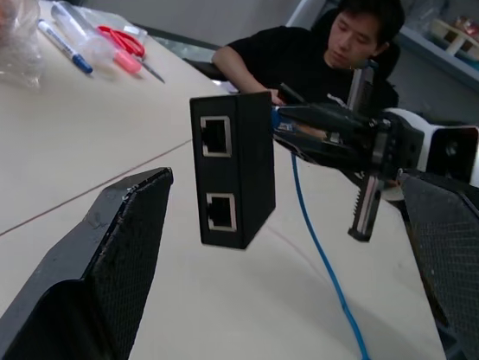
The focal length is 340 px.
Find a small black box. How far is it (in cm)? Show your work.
Position in the image: (232, 125)
Endpoints: (229, 95), (241, 248)
Size in the image = sqrt((241 - 229)^2 + (248 - 95)^2) = 153 px
True size ≈ 5.6 cm
Depth = focal length * true size / size in the image = 340 * 5.6 / 153 = 12.4 cm
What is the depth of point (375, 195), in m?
0.20
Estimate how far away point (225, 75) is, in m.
1.04
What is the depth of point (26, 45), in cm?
35.7
